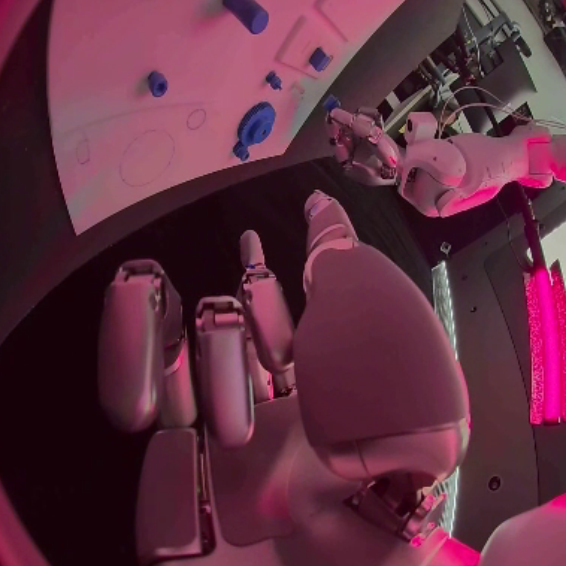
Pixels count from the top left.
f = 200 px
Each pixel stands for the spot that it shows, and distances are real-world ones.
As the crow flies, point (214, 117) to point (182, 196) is 0.12 m.
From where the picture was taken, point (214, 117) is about 0.20 m away.
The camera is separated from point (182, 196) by 0.29 m.
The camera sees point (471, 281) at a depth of 1.41 m.
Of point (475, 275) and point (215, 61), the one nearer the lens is point (215, 61).
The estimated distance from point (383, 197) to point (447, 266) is 1.06 m.
